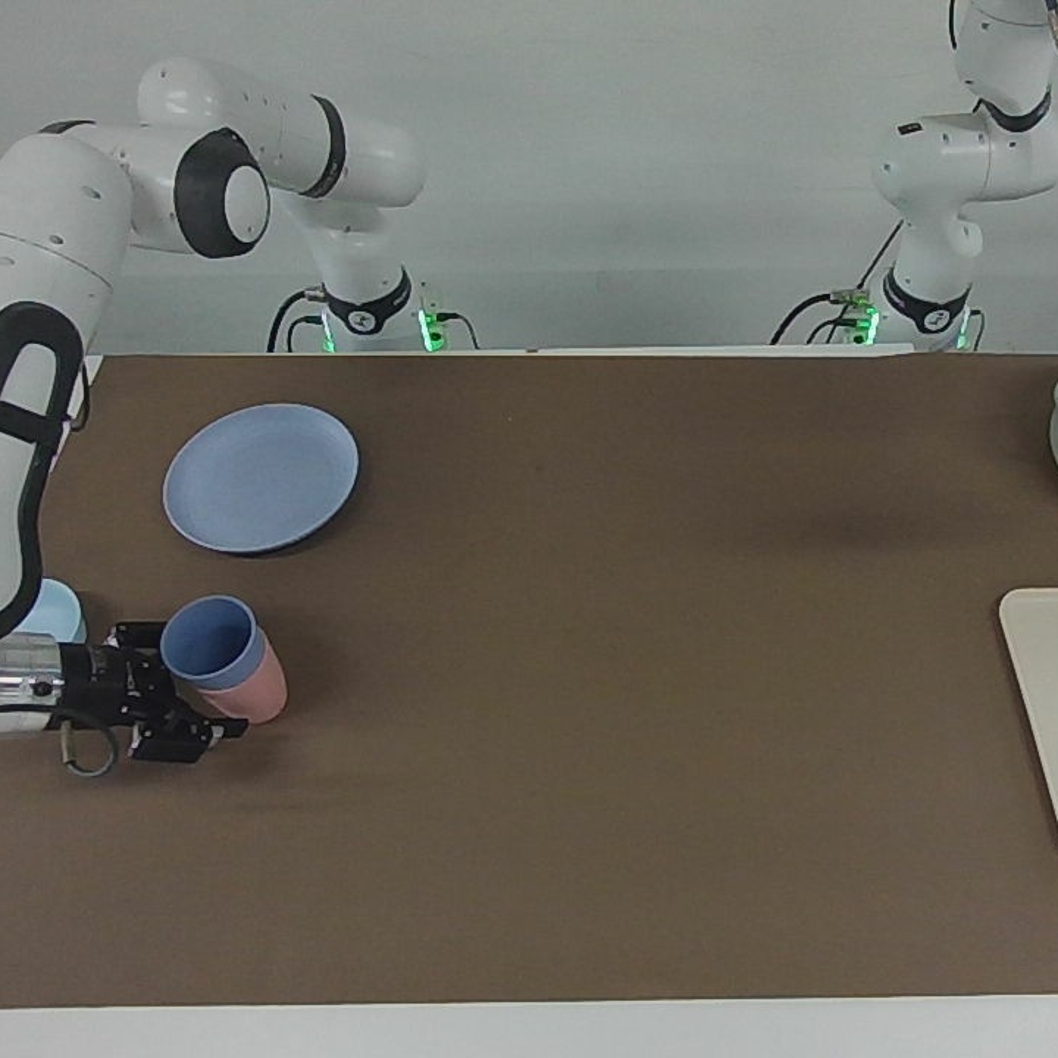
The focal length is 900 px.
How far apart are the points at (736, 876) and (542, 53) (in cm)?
134.2
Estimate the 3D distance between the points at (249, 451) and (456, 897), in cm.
61.8
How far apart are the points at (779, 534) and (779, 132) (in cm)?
94.0
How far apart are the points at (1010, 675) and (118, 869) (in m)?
0.903
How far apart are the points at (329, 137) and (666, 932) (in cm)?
91.4
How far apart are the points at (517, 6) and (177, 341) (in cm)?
108.0
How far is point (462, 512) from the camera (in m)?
1.086
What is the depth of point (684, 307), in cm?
197.7
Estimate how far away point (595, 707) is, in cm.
94.4
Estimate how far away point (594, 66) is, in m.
1.544
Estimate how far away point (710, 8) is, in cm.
147.1
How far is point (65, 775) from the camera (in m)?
0.887
